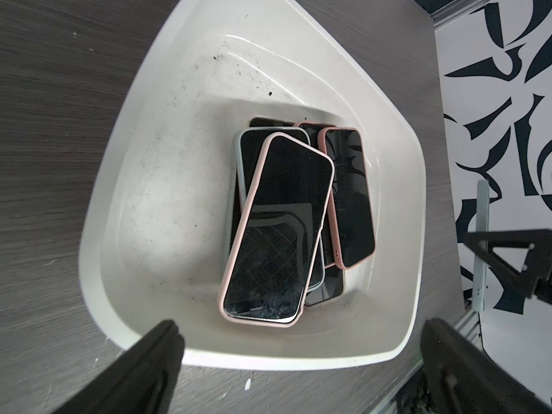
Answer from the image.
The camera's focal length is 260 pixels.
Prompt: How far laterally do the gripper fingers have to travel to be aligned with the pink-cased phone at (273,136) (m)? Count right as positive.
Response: -0.018

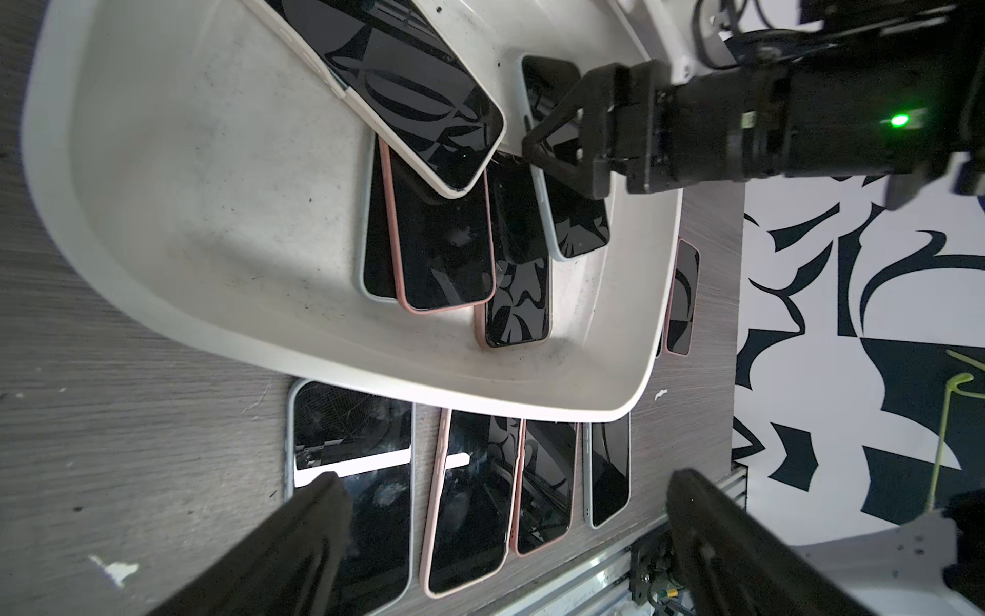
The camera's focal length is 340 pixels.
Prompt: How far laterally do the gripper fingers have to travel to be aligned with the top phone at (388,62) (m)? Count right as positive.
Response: -0.062

